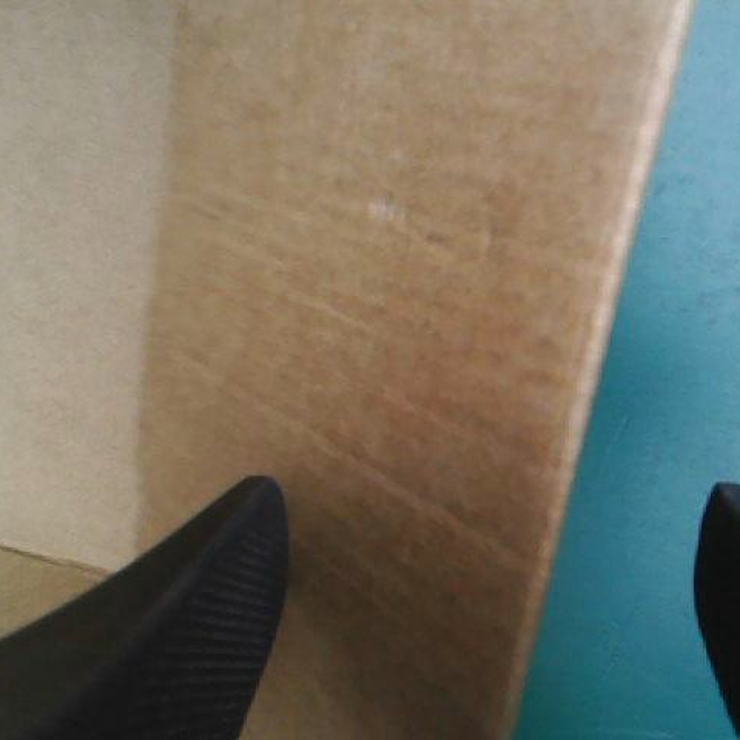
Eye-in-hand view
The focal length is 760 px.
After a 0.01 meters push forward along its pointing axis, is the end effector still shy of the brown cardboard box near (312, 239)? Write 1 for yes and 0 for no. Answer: 1
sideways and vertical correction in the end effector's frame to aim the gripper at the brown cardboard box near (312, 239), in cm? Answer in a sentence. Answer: In the tool frame, pointing the fingers straight at the brown cardboard box near (312, 239) calls for a shift of 3.0 centimeters to the left and 4.3 centimeters up.
